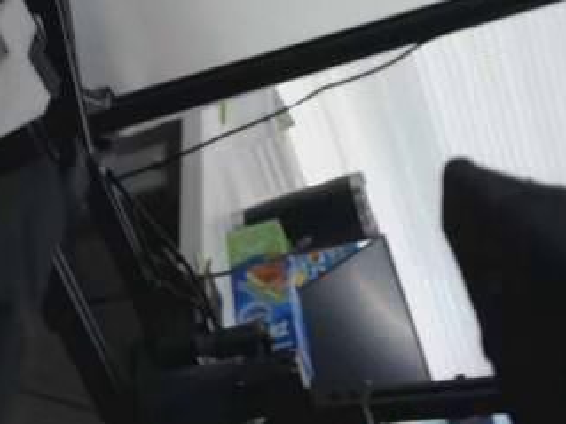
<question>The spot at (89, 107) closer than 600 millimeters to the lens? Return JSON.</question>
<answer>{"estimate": false}</answer>
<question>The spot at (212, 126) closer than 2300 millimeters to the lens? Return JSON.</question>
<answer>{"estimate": true}</answer>
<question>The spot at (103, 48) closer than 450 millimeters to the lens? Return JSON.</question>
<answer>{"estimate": false}</answer>
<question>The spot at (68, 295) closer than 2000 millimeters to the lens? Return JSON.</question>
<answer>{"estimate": true}</answer>
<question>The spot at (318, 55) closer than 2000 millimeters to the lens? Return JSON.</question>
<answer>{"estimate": true}</answer>
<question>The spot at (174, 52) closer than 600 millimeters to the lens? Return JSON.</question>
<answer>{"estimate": false}</answer>
